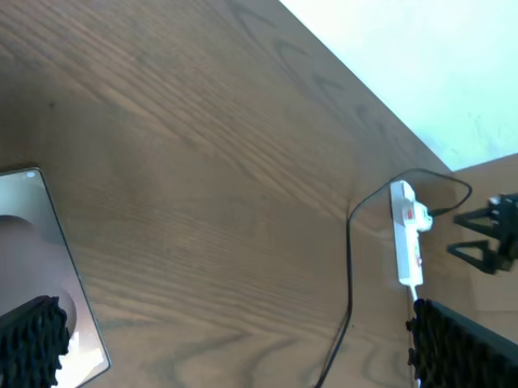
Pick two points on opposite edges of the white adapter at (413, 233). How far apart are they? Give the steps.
Actual size ≈ 19.8 cm
Edges: (408, 185), (419, 284)
Size in pixels = √((419 - 408)² + (284 - 185)²) = 100 px
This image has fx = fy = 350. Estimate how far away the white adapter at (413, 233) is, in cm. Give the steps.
Distance = focal length · actual size / size in pixels = 350 · 19.8 / 100 = 69.3 cm
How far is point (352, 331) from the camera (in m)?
0.510
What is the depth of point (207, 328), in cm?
34.3
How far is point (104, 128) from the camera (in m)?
0.316
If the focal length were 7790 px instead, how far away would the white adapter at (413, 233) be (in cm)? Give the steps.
Distance = focal length · actual size / size in pixels = 7790 · 19.8 / 100 = 1542.4 cm
